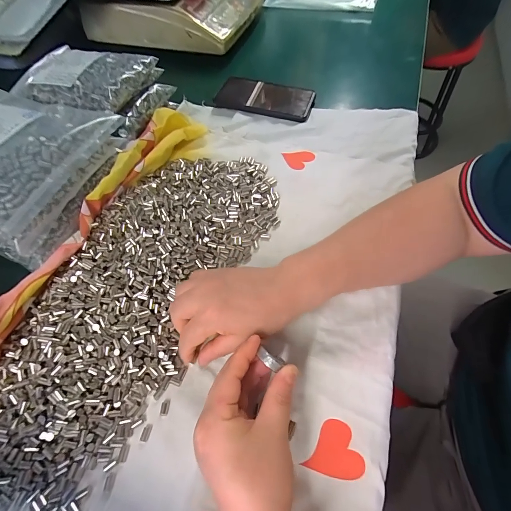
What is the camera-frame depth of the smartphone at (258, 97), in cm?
50.3
